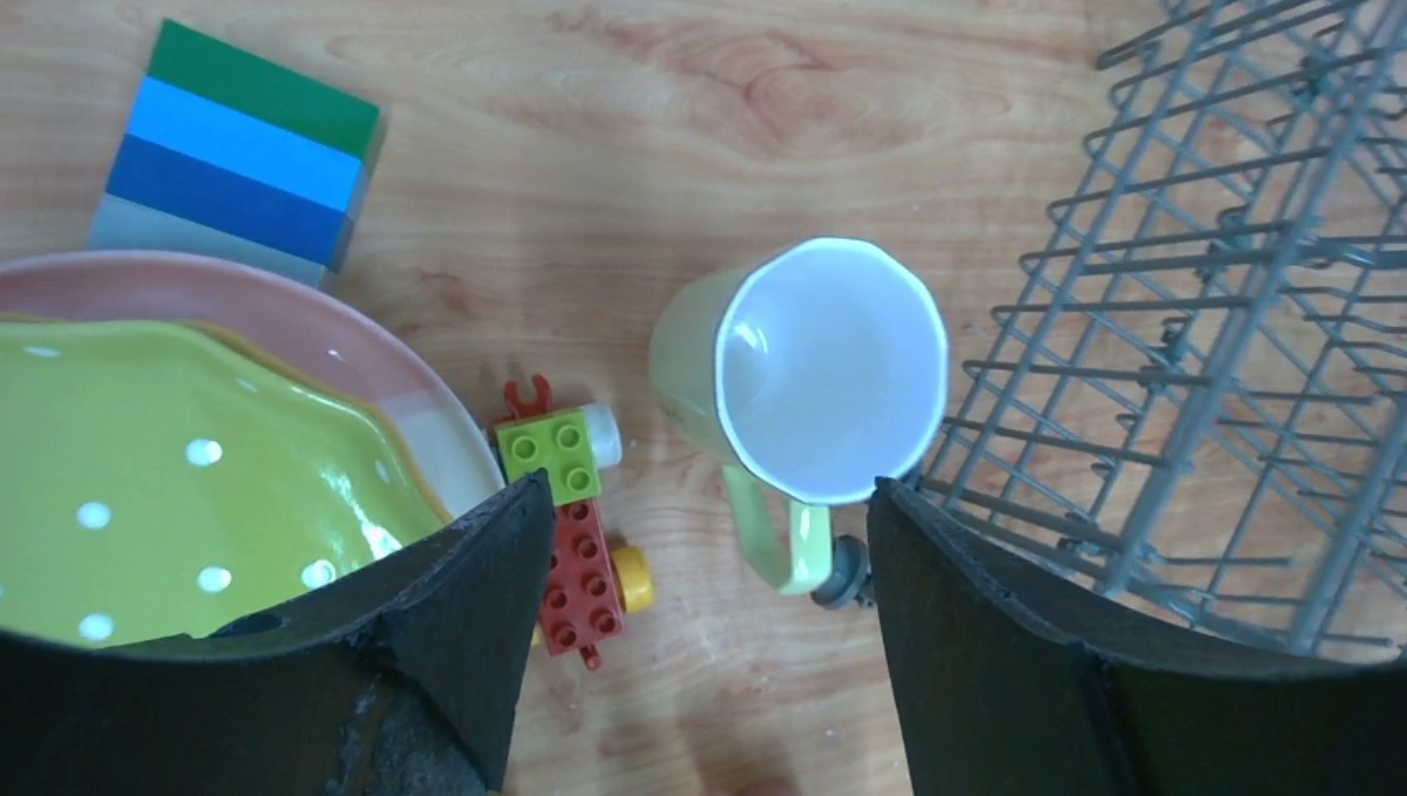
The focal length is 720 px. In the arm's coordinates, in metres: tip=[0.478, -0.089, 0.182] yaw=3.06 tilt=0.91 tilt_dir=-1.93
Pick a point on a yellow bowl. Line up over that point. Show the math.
Yellow bowl: pixel (208, 488)
Where the gripper would land: (591, 437)
Gap right in the image: about -0.116 m
Gap up in the image: about -0.008 m
Image right, in the arm's axes = (cos(yaw), sin(yaw)) = (cos(3.06), sin(3.06)) = (-0.997, 0.082)
Image up, in the arm's axes = (-sin(yaw), cos(yaw)) = (-0.082, -0.997)
Move = gap right * image right + gap up * image up = -0.116 * (-0.997, 0.082) + (-0.008) * (-0.082, -0.997) = (0.116, -0.002) m
Target = tip + move = (0.478, -0.089) + (0.116, -0.002) = (0.594, -0.091) m
Length of the move = sqrt(0.116^2 + (-0.002)^2) = 0.116 m
Lined up already (within 0.02 m)? 0.116 >= 0.02, so no
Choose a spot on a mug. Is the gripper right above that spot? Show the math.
Mug: pixel (798, 344)
Where the gripper would land: (591, 437)
Gap right in the image: about 0.080 m
Gap up in the image: about 0.038 m
Image right, in the arm's axes = (cos(yaw), sin(yaw)) = (cos(3.06), sin(3.06)) = (-0.997, 0.082)
Image up, in the arm's axes = (-sin(yaw), cos(yaw)) = (-0.082, -0.997)
Move = gap right * image right + gap up * image up = 0.080 * (-0.997, 0.082) + 0.038 * (-0.082, -0.997) = (-0.083, -0.031) m
Target = tip + move = (0.478, -0.089) + (-0.083, -0.031) = (0.395, -0.120) m
Length of the move = sqrt((-0.083)^2 + (-0.031)^2) = 0.089 m
Lined up (within 0.02 m)? 0.089 >= 0.02, so no
